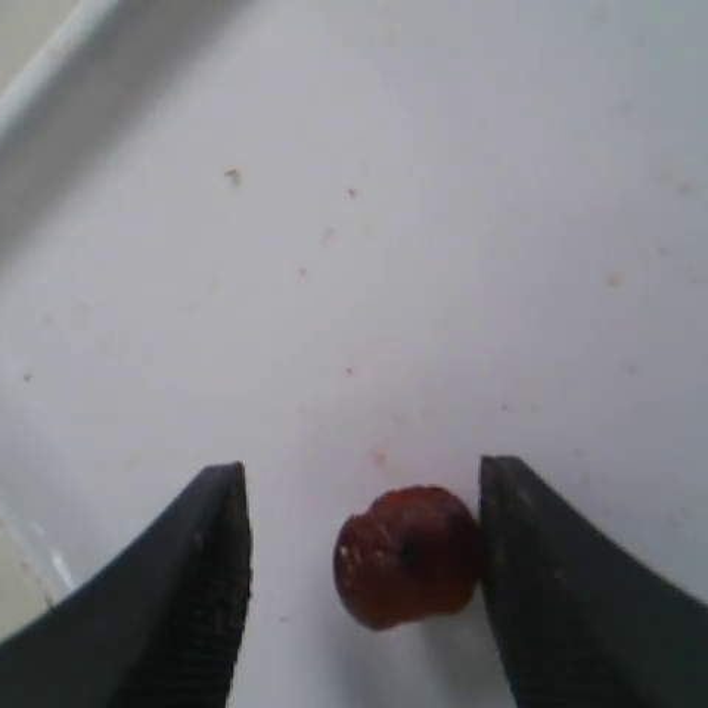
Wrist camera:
> How far is it, along the gripper's heading, from the fingertips to the tray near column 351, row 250?
2.6 centimeters
> How far is the wrinkled reddish-brown date laterally from where the fingertips are?
Right: 0.6 centimeters
> the depth at the wrinkled reddish-brown date?
10.4 centimeters
> how much sideways and how much vertical for the gripper to target the tray
Left: 0.2 centimeters, up: 3.8 centimeters
